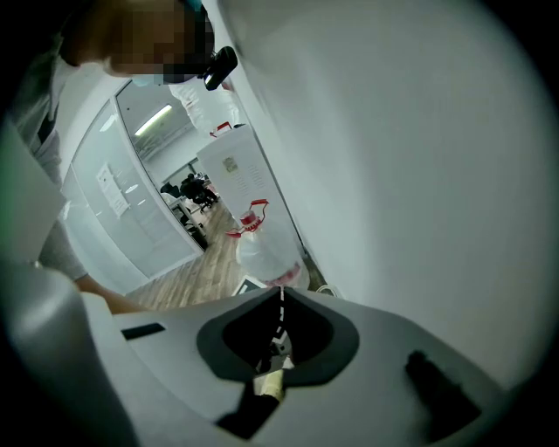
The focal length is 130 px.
Q: Point column 293, row 228 is how far from point column 239, row 120? In centimeters, please. Tell me briefly.
A: Around 64.0 centimetres.
Q: Along the viewing direction, how far away is point column 303, row 241? In centimeters, please. Tell me briefly.
A: It's roughly 75.1 centimetres from the lens.
Q: how far away is point column 299, row 282 from the camera in this shot
In centimeters, please. Tell me briefly.
A: Depth: 59.2 centimetres.
Q: For this image, determine the depth of point column 225, row 124. In centimeters, please. Tell me briefly.
A: It's 49.2 centimetres away.
Q: From this vantage point, how far off is point column 254, row 264? In centimeters, please. Tell me briefly.
A: Estimated at 49.0 centimetres.
Q: From the camera, how far is point column 189, row 137? In centimeters, please. Tell me briefly.
A: I'd estimate 311.2 centimetres.
Q: Which one is more distant from the lens: point column 239, row 120 or point column 293, row 228? Tell me briefly.
A: Farther: point column 293, row 228
